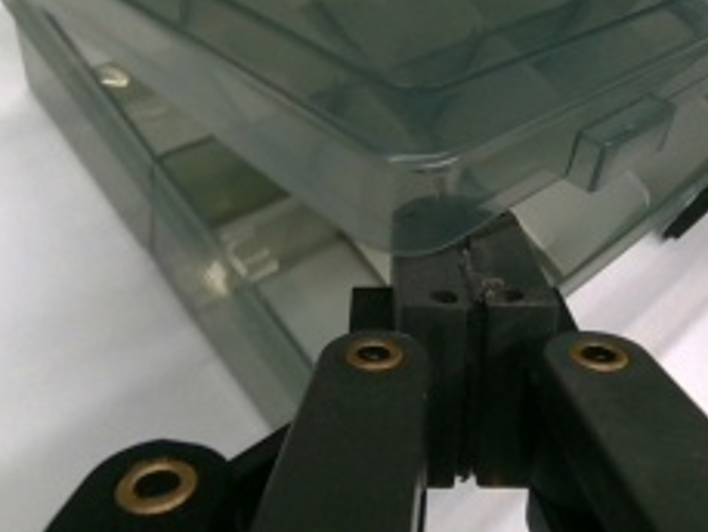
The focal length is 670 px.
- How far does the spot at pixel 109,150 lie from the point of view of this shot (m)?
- The camera is 0.144 m from the spot at pixel 109,150.
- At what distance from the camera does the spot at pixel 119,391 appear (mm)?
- The spot at pixel 119,391 sits about 147 mm away.
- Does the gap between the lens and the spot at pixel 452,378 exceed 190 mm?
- Nope
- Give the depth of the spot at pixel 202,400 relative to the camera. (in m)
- Estimated at 0.151 m.
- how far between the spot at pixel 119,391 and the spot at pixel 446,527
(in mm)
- roughly 78 mm
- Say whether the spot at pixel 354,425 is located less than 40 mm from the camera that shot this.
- Nope
